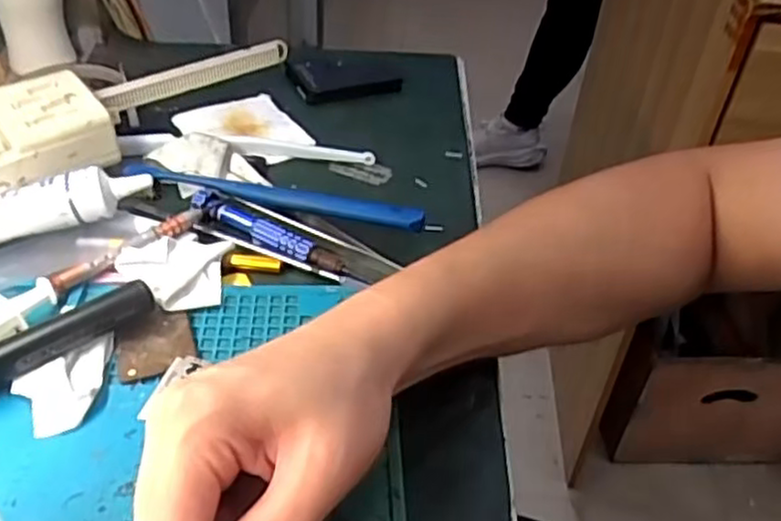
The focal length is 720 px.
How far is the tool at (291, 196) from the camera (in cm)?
43.3
